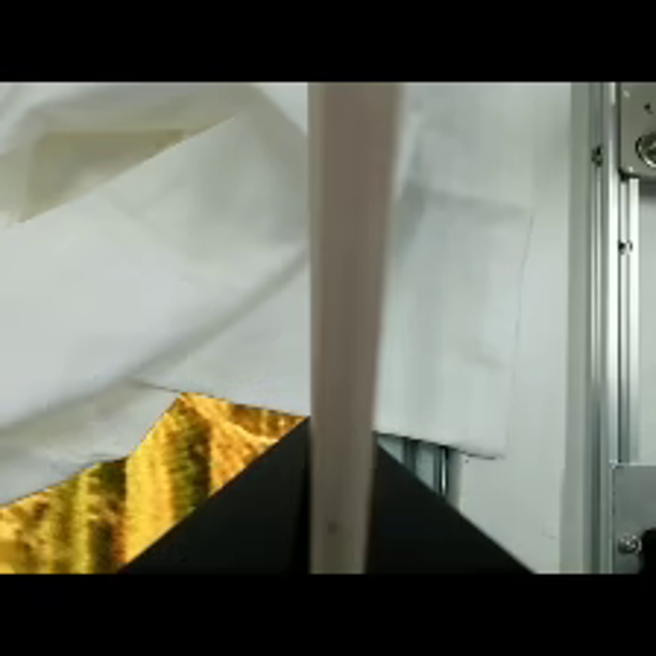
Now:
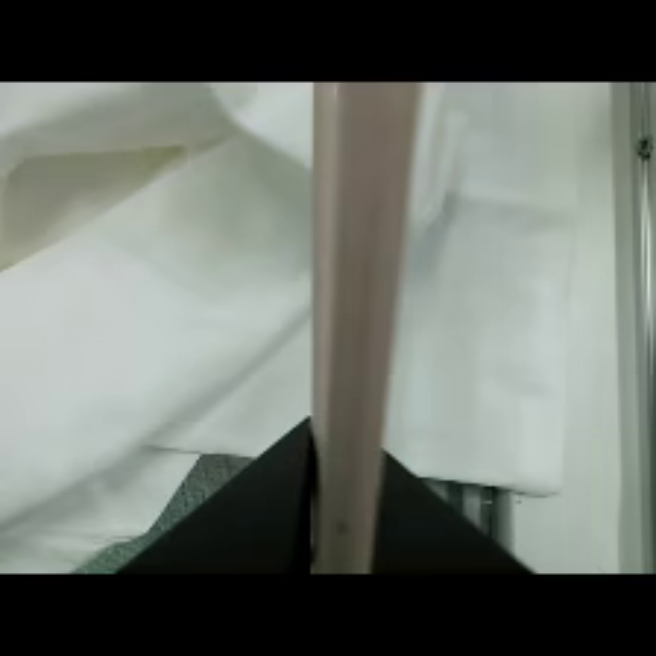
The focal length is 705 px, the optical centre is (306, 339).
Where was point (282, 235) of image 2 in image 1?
[262, 210]
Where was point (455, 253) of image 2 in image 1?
[417, 236]
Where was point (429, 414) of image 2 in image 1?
[386, 376]
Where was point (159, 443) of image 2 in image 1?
[144, 379]
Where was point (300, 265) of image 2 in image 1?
[276, 236]
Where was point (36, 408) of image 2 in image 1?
[40, 338]
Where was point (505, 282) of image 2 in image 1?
[462, 265]
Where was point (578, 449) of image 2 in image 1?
[525, 420]
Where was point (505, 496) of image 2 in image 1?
[455, 455]
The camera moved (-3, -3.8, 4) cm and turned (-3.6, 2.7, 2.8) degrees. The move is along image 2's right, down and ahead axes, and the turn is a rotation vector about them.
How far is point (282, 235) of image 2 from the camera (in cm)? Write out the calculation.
In image 1: (262, 210)
Lens distortion: small
Without the rotation = (262, 210) rotated by (3.6, -2.7, -2.8) degrees = (220, 166)
Shift in y = 166 - 235 = -69 px
Pixels from centre = 166 - 339 = -173 px
Depth = (focal length * move down - pixels from centre * move ahead) / shift = (705 * (-3.8) - (-173) * 4) / (-69) = (-2679 - (-692)) / (-69) = -1987 / (-69) = 28.8 cm
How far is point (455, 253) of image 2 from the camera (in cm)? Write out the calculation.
In image 1: (417, 236)
Lens distortion: small
Without the rotation = (417, 236) rotated by (3.6, -2.7, -2.8) degrees = (378, 187)
Shift in x = 378 - 455 = -77 px
Pixels from centre = 378 - 306 = 72 px
Depth = (focal length * move right - pixels from centre * move ahead) / shift = (705 * (-3) - 72 * 4) / (-77) = (-2115 - 288) / (-77) = -2403 / (-77) = 31.2 cm
